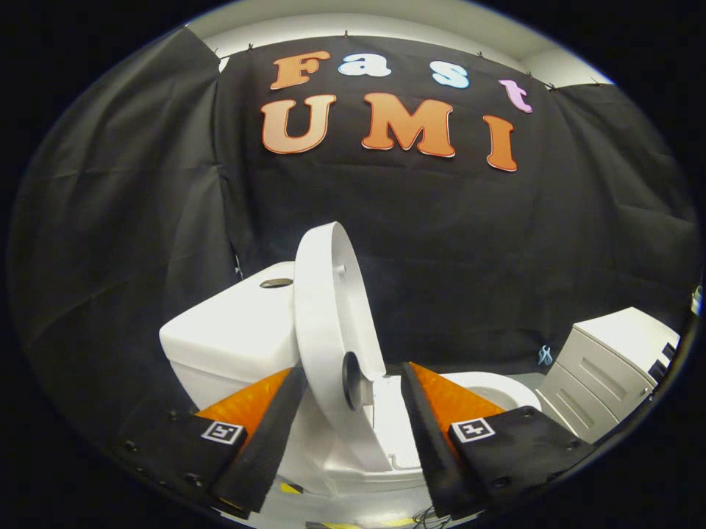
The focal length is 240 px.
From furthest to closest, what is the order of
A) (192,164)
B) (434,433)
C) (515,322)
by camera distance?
(515,322) → (192,164) → (434,433)

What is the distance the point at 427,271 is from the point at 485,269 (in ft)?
0.86

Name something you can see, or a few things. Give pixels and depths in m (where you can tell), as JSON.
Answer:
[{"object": "white cabinet", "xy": [612, 360]}, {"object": "round flush button", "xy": [276, 283]}, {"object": "tank", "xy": [229, 338], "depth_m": 0.202}]

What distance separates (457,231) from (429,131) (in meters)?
0.48

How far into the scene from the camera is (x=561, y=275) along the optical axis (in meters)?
0.90

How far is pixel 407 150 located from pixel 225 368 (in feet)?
3.04

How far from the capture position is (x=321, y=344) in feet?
0.59

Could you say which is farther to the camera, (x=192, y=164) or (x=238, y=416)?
(x=192, y=164)

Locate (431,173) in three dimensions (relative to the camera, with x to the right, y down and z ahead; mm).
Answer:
(296, -399, 825)

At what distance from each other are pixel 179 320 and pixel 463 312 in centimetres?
104.7

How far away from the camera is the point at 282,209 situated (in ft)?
2.97

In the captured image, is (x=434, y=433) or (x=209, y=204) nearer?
(x=434, y=433)

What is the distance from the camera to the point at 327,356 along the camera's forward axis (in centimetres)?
17.5

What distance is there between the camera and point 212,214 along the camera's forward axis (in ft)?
2.83

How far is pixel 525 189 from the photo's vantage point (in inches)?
31.86

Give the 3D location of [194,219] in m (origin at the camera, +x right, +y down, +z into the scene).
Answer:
(-0.626, -0.212, 0.791)

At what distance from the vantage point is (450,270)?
0.93 m

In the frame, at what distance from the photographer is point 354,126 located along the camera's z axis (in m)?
0.78
